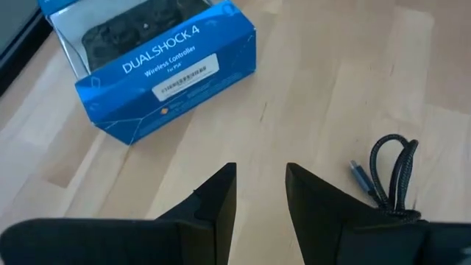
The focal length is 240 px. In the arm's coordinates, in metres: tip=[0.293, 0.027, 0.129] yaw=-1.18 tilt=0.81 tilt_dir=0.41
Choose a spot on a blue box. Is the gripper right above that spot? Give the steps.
Blue box: pixel (187, 65)
Going straight down, the gripper lands at: (251, 216)
Gap right in the image ≈ -0.057 m
Gap up in the image ≈ 0.121 m
Image right, in the arm's axes = (cos(yaw), sin(yaw)) = (cos(-1.18), sin(-1.18)) = (0.381, -0.925)
Image up, in the arm's axes = (-sin(yaw), cos(yaw)) = (0.925, 0.381)
Move = gap right × image right + gap up × image up = -0.057 × (0.381, -0.925) + 0.121 × (0.925, 0.381) = (0.090, 0.099) m
New position = tip + move = (0.293, 0.027) + (0.090, 0.099) = (0.383, 0.126) m
Distance to move = √(0.090² + 0.099²) = 0.134 m
Lined up (within 0.02 m)? 0.134 ≥ 0.02, so no
